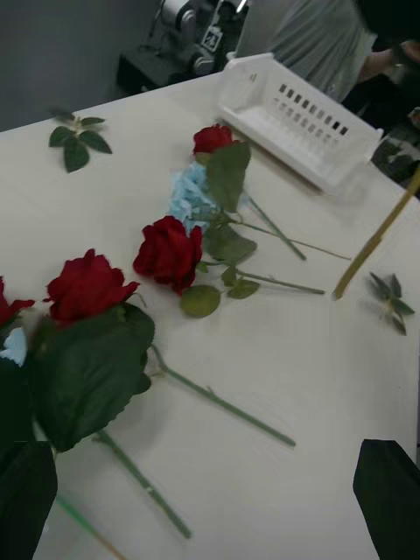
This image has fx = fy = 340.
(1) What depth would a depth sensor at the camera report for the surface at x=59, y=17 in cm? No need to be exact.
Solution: Around 257 centimetres
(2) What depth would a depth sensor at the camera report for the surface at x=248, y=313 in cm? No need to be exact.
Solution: Around 47 centimetres
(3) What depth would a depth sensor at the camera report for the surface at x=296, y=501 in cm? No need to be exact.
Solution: Around 34 centimetres
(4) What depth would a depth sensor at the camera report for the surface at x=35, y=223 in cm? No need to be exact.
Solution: Around 42 centimetres
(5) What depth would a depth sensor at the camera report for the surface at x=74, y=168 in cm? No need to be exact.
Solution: Around 51 centimetres
